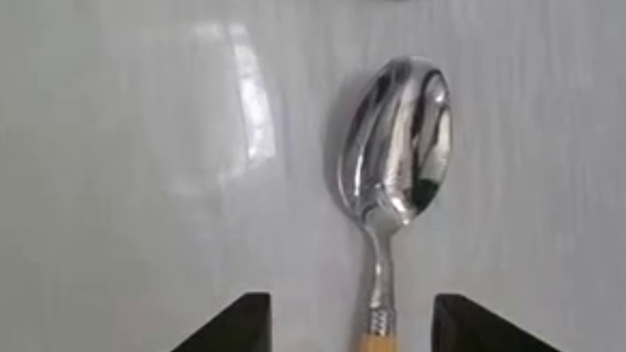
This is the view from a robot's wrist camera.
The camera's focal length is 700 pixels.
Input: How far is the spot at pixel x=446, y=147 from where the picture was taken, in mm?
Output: 253 millimetres
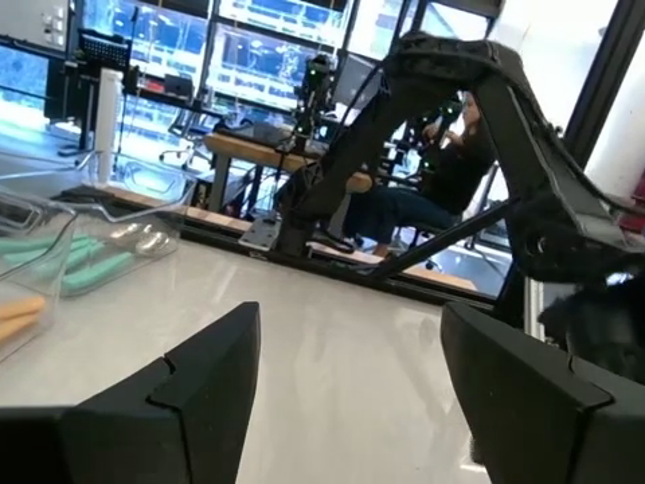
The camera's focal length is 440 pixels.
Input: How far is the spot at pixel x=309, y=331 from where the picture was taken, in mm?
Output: 519 millimetres
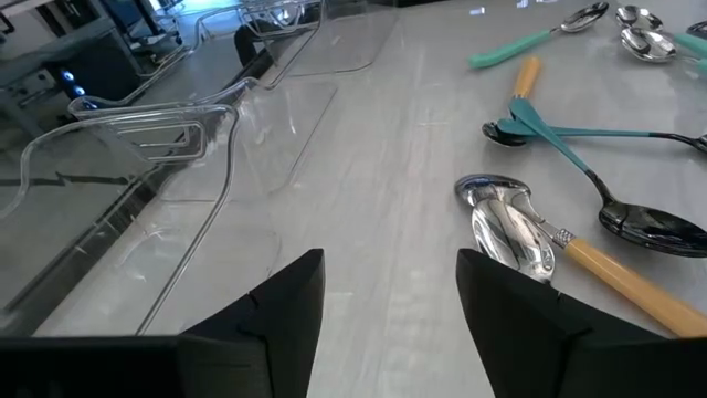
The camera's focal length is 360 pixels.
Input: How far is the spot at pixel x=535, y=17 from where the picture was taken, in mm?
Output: 486 millimetres
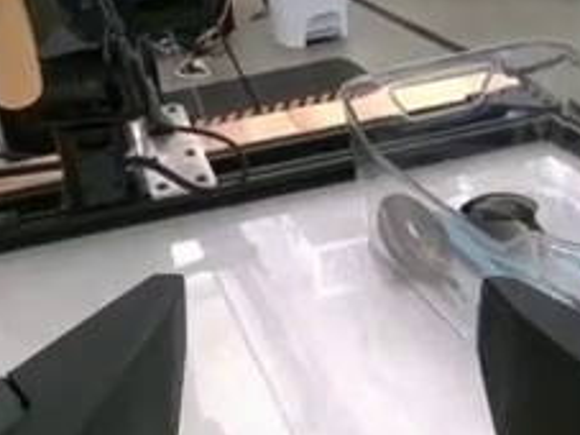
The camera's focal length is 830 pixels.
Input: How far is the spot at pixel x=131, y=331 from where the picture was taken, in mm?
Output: 86 millimetres
